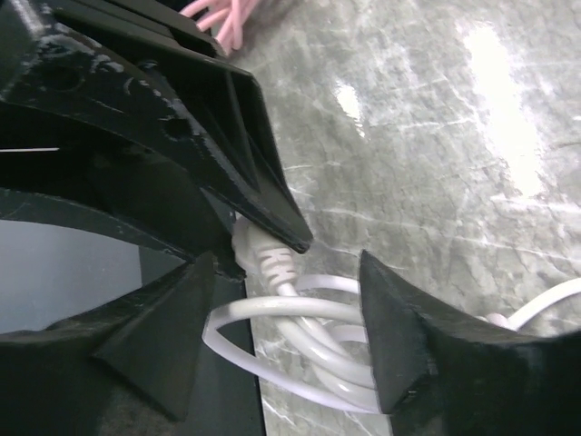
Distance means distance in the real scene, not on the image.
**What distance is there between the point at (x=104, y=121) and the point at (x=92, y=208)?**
approx. 4.4 centimeters

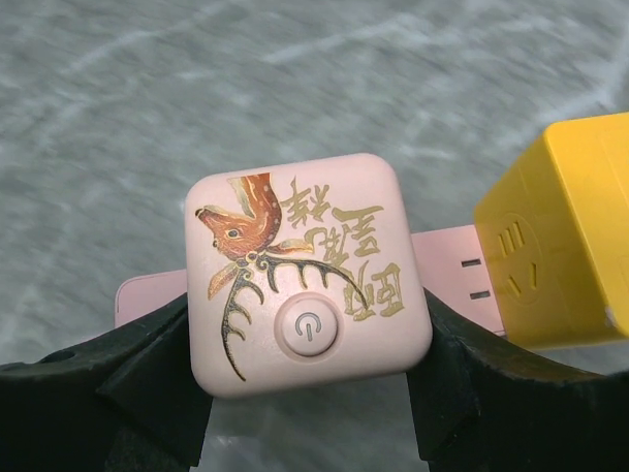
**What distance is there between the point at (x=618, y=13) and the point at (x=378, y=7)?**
approx. 13.0 centimeters

